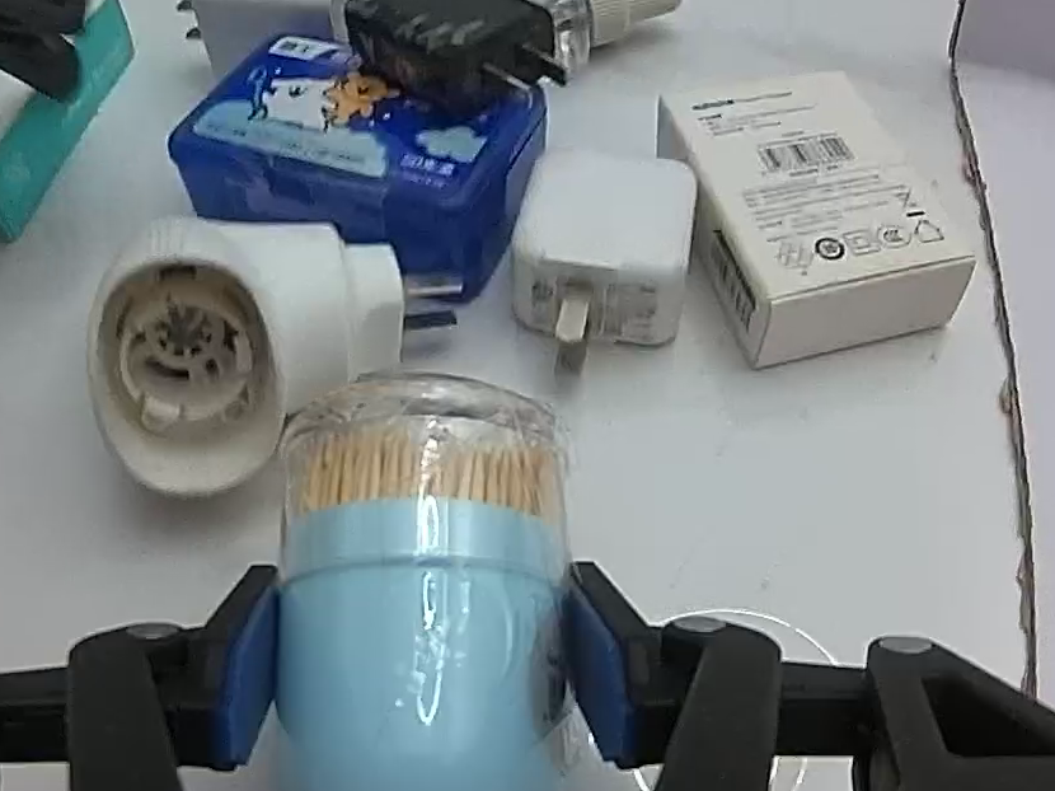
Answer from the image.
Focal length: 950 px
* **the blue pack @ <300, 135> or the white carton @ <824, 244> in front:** the white carton
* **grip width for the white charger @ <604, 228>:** 3.9 centimetres
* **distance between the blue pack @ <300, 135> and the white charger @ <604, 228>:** 8.1 centimetres
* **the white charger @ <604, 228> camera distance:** 21.2 centimetres
